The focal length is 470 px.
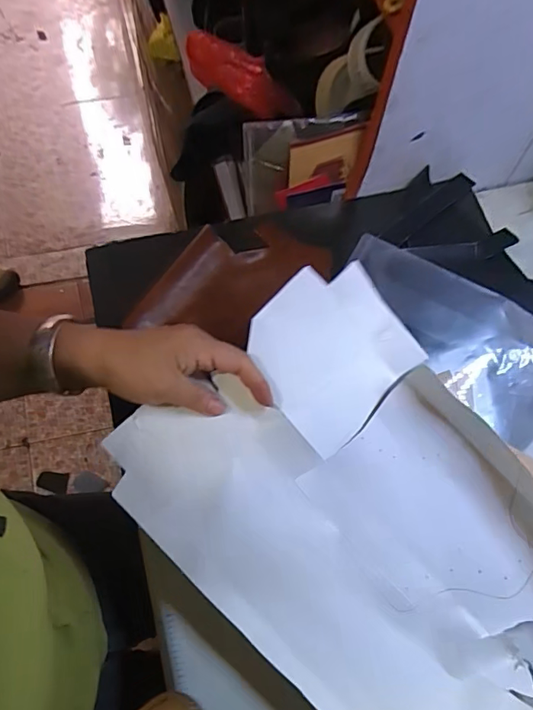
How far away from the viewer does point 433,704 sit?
0.306 m

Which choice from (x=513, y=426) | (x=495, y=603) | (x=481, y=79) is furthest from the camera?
(x=481, y=79)

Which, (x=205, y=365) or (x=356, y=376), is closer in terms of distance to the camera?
(x=205, y=365)

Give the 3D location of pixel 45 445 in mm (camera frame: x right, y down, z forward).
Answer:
(-593, 254, 1220)

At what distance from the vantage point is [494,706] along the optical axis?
1.022 feet

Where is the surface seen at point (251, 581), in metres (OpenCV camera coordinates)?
(-0.011, 0.178, 0.334)

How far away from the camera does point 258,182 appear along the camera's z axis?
560mm

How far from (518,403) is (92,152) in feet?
6.007

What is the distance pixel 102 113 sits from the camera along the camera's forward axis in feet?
7.204

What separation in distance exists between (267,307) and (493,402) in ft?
0.712

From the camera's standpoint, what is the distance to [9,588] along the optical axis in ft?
0.697

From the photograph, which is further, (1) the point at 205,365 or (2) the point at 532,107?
(2) the point at 532,107

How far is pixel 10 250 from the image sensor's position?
1.625 metres

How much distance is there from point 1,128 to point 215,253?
1.849 meters

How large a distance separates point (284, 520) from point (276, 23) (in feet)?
1.848

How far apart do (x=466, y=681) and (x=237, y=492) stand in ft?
0.769

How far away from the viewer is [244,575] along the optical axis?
0.335 meters

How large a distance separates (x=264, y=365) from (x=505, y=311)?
0.220 metres

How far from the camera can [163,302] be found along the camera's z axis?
0.471 m

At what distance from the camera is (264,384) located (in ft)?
1.179

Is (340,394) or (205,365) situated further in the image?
(340,394)

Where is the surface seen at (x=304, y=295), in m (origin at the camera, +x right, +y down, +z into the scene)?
(0.028, -0.037, 0.388)

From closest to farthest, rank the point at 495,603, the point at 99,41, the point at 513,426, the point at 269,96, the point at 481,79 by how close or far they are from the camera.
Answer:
1. the point at 495,603
2. the point at 513,426
3. the point at 481,79
4. the point at 269,96
5. the point at 99,41
